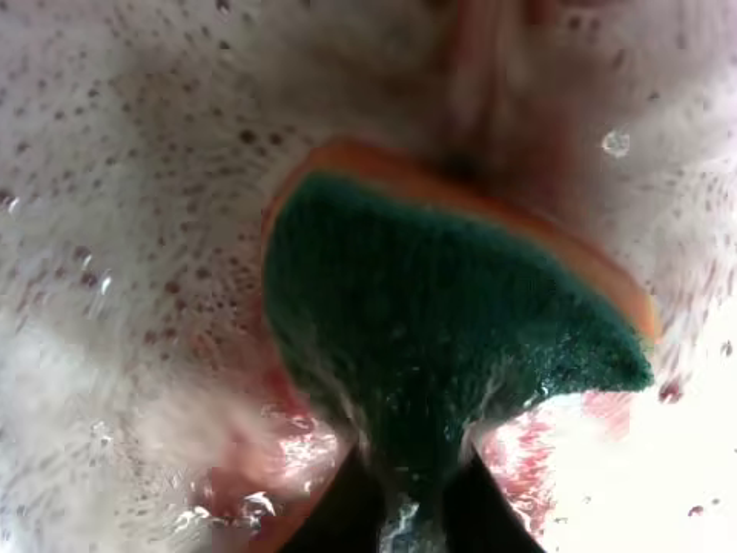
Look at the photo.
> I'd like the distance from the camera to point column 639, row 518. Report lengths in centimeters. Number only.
12
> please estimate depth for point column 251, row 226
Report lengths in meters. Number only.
0.09
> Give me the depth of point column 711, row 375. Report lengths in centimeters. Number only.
10
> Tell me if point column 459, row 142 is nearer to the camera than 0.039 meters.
No.
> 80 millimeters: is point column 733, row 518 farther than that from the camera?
Yes.
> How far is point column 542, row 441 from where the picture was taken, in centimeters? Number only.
11
